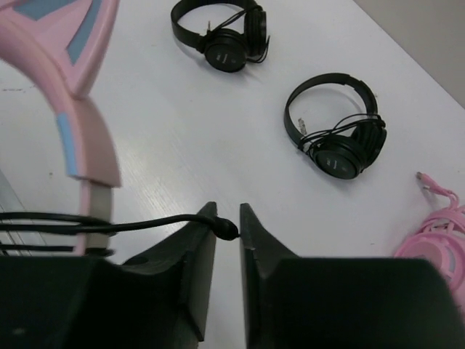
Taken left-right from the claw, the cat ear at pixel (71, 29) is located 5.4 centimeters to the left.
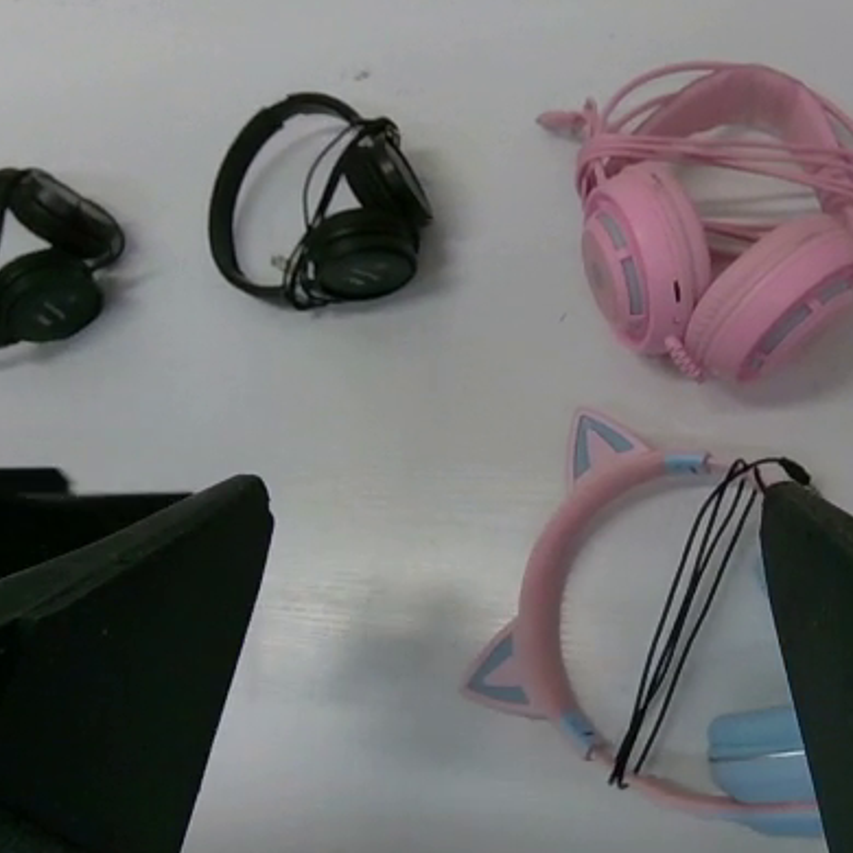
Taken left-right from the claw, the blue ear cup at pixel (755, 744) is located 10.0 centimeters to the right.
